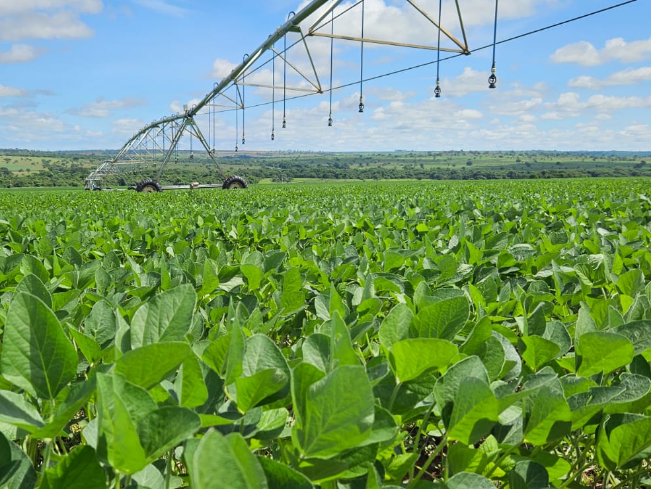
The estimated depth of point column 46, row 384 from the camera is twenty-three inches.
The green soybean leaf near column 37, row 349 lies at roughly twenty-three inches from the camera.
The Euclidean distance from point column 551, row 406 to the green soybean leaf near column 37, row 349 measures nineteen inches.
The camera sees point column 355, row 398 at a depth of twenty-two inches.
